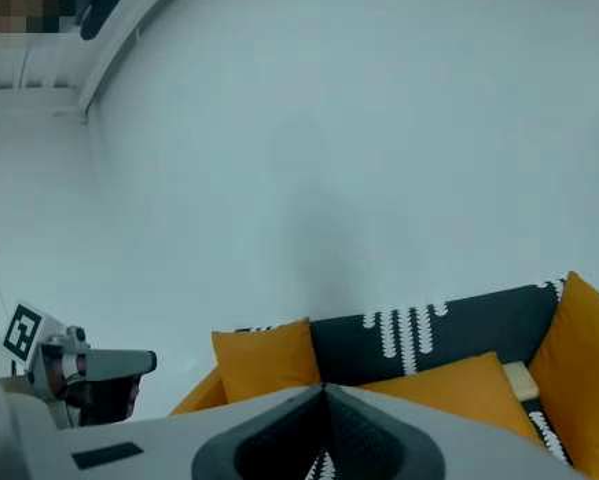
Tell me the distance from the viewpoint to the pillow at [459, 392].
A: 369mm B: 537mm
A
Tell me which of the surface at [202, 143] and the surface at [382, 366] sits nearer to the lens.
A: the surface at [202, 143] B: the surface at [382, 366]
B
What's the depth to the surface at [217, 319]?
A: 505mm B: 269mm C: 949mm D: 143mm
C
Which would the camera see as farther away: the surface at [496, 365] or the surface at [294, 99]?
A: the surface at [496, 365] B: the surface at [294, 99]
B
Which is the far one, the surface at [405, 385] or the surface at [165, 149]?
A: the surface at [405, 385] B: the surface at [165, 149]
B
